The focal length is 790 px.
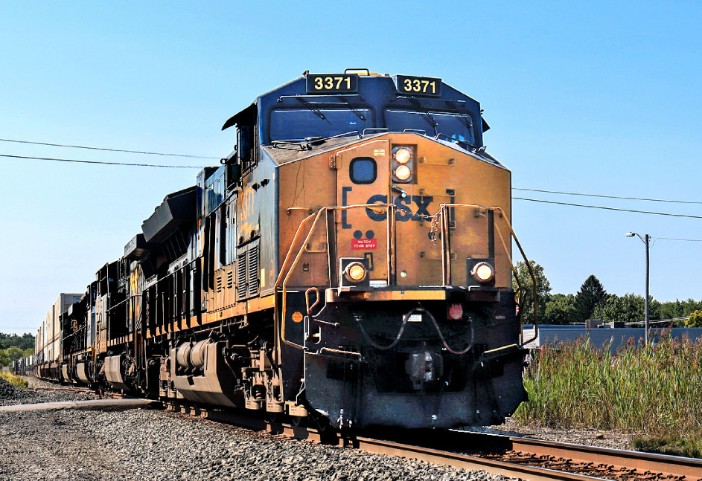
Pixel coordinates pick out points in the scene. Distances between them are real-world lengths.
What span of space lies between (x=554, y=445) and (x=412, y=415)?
146cm

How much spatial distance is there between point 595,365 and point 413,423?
444cm

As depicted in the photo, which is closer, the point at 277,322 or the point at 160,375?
the point at 277,322

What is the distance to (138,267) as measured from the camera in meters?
19.6

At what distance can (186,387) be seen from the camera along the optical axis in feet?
42.1

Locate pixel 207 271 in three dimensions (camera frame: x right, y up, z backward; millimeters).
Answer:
(-2262, -492, -12486)

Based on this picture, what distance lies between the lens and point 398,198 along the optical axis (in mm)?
8845

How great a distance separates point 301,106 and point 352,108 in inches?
24.6

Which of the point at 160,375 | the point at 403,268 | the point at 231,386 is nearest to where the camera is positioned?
the point at 403,268

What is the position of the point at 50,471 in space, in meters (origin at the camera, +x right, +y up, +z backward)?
(-3.10, -2.39, -8.15)

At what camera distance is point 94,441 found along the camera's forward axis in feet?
38.0

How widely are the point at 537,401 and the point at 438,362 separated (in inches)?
179

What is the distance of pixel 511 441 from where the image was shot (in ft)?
28.4

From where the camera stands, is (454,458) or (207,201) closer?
(454,458)

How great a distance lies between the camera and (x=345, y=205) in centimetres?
881

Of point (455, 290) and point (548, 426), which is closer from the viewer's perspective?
point (455, 290)

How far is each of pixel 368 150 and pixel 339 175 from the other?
424 mm

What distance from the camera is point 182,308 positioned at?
14060 mm

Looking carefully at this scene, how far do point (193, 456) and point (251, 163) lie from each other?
11.8 feet

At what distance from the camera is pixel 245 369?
10274mm

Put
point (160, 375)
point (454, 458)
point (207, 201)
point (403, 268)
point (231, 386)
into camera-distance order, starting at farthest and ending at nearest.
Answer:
point (160, 375) → point (207, 201) → point (231, 386) → point (403, 268) → point (454, 458)

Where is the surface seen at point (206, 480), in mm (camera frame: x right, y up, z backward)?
(-1255, -2090, -6887)

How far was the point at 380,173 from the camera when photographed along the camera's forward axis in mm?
8836
